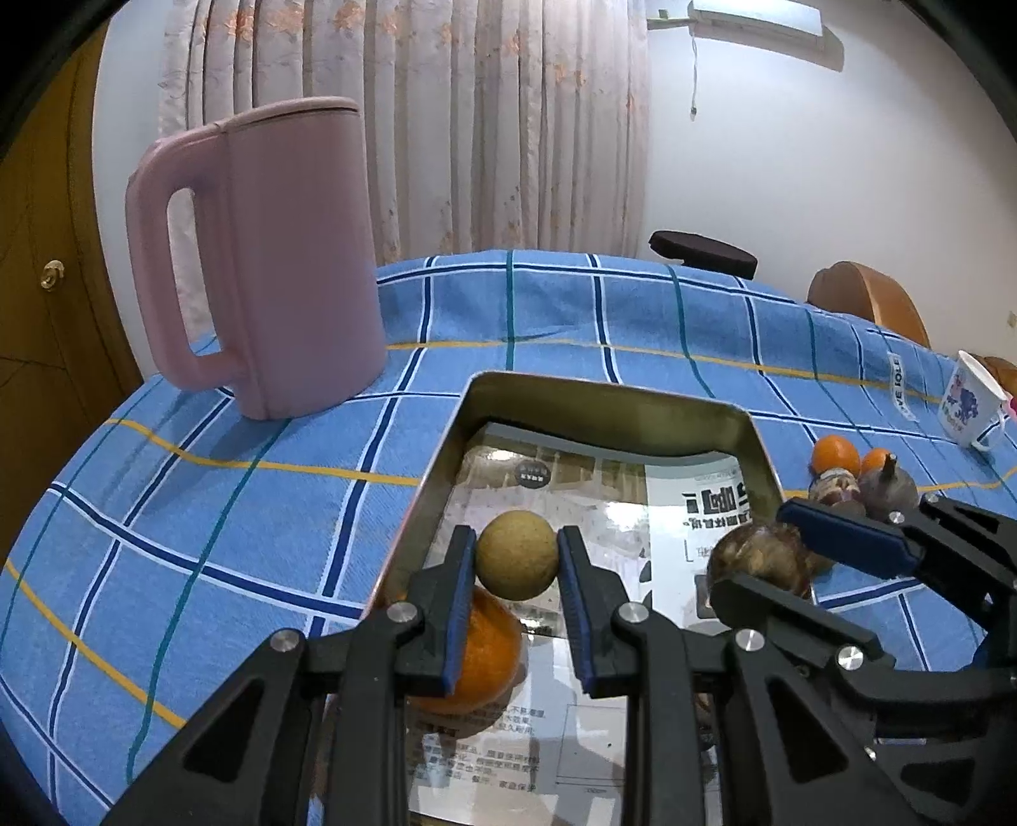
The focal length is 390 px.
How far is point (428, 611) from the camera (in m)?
0.081
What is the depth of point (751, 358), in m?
0.317
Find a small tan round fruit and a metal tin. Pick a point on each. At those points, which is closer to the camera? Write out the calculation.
Small tan round fruit: pixel (517, 555), depth ≈ 10.5 cm
Metal tin: pixel (756, 447), depth ≈ 16.5 cm
Compare the depths: 10.5 < 16.5
Closer: small tan round fruit
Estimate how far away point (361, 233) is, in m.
0.231
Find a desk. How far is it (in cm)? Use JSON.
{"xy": [255, 509], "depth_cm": 17.9}
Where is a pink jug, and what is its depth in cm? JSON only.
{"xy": [267, 254], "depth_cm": 18.2}
